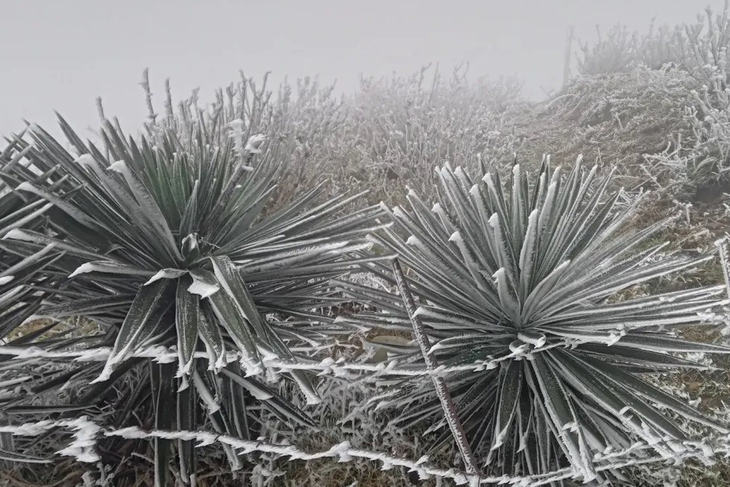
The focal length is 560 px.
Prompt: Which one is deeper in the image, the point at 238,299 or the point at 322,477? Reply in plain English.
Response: The point at 322,477.

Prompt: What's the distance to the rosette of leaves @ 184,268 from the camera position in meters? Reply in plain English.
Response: That's 1.56 m.

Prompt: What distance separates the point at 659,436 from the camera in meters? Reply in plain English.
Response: Looks like 1.42 m.

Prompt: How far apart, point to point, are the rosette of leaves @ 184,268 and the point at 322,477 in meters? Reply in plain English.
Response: The distance is about 0.78 m.

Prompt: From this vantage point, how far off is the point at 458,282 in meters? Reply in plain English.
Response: About 1.69 m from the camera.

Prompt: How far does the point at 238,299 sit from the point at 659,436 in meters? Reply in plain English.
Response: 1.11 m or so.

